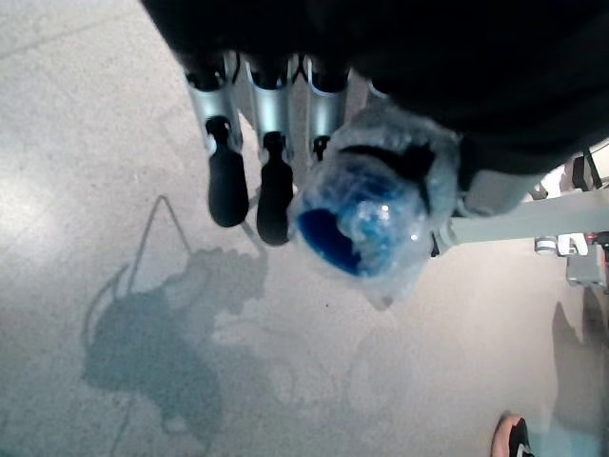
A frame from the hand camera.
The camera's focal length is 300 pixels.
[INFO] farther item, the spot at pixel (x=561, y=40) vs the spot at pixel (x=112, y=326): The spot at pixel (x=112, y=326).
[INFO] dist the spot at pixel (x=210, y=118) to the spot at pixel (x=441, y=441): 74 cm.
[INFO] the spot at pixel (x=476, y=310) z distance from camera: 76 cm.
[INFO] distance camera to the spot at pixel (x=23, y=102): 33 cm.
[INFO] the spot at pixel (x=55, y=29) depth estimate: 35 cm.
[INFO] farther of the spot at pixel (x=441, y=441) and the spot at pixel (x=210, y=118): The spot at pixel (x=441, y=441).
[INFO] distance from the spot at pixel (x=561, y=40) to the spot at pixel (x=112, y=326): 43 cm.
